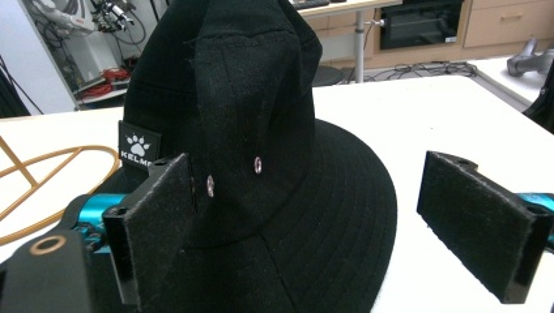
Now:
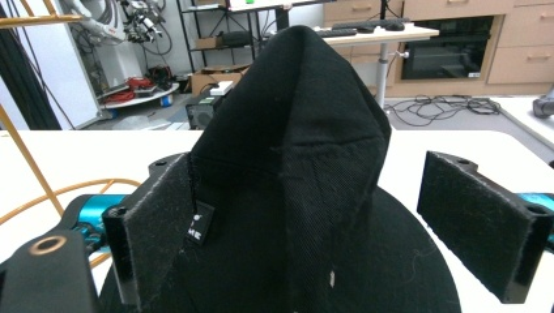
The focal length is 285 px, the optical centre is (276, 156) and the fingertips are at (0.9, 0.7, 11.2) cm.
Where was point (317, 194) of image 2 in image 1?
[224, 74]
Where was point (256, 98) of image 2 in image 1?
[177, 17]
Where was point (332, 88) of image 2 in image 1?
out of view
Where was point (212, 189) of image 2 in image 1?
[158, 117]
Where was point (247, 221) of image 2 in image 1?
[191, 141]
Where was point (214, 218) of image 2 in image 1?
[163, 145]
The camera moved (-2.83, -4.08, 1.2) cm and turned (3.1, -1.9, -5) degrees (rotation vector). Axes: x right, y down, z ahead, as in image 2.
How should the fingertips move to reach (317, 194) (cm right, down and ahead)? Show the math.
Same point in image 1: (224, 74)
Lens distortion: small
With the camera's turn undone = (224, 74) rotated by (-3.1, 1.9, 5) degrees = (241, 87)
Disparity in y = 87 - 194 = -107 px
Pixels from centre = 87 - 156 = -69 px
Depth = (focal length * move down - pixels from centre * move ahead) / disparity = (285 * (-4.08) - (-69) * 1.2) / (-107) = (-1162.8 - (-82.8)) / (-107) = -1080 / (-107) = 10.1 cm
Right of the camera = (x - centre x) * depth / focal length = (317 - 276) * 10.1 / 285 = 1.5 cm
Down from the camera = (y - centre y) * depth / focal length = (194 - 156) * 10.1 / 285 = 1.3 cm
From the fingertips = (right, down, depth) - fingertips = (1.5, 1.3, 10.1) - (0.9, 0.7, 11.2) = (0.6, 0.6, -1.1) cm
Is that point where the fingertips would close? yes
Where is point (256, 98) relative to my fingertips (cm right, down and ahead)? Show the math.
Same point in image 1: (177, 17)
Lens distortion: small
With the camera's turn undone = (177, 17) rotated by (-3.1, 1.9, 5) degrees = (201, 30)
Disparity in y = 30 - 98 = -68 px
Pixels from centre = 30 - 156 = -126 px
Depth = (focal length * move down - pixels from centre * move ahead) / disparity = (285 * (-4.08) - (-126) * 1.2) / (-68) = (-1162.8 - (-151.2)) / (-68) = -1011.6 / (-68) = 14.9 cm
Right of the camera = (x - centre x) * depth / focal length = (256 - 276) * 14.9 / 285 = -1.0 cm
Down from the camera = (y - centre y) * depth / focal length = (98 - 156) * 14.9 / 285 = -3.0 cm
From the fingertips = (right, down, depth) - fingertips = (-1.0, -3.0, 14.9) - (0.9, 0.7, 11.2) = (-1.9, -3.7, 3.7) cm
Is that point where the fingertips would close? no
